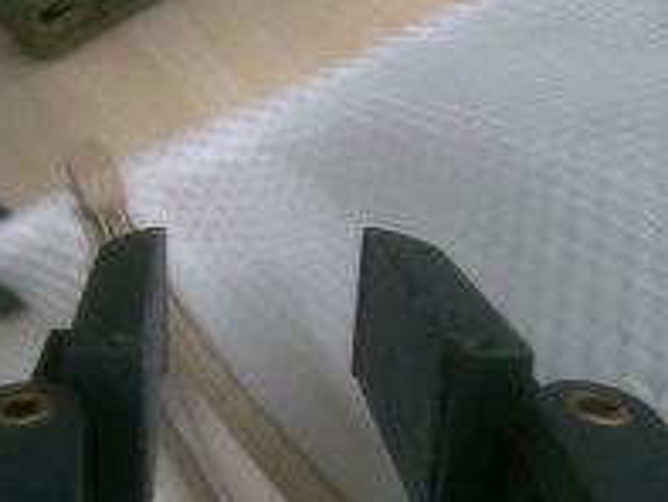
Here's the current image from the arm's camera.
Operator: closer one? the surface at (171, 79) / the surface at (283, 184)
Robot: Going with the surface at (283, 184).
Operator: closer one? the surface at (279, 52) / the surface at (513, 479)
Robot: Going with the surface at (513, 479).
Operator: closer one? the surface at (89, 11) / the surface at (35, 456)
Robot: Going with the surface at (35, 456).
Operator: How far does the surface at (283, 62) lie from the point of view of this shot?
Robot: I'd estimate 10.0 inches.
